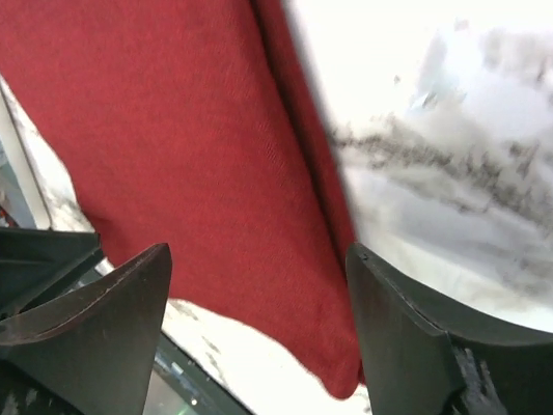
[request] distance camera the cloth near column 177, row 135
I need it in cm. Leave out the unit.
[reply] 20.8
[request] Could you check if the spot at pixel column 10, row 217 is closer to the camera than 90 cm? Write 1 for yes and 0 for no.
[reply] 1
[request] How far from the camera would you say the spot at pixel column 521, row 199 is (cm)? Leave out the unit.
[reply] 11.9
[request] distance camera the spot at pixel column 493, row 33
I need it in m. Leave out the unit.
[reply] 0.102
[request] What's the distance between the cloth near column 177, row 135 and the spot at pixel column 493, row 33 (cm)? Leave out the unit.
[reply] 15.0
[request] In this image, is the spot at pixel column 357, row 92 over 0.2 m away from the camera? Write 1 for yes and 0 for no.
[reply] 0
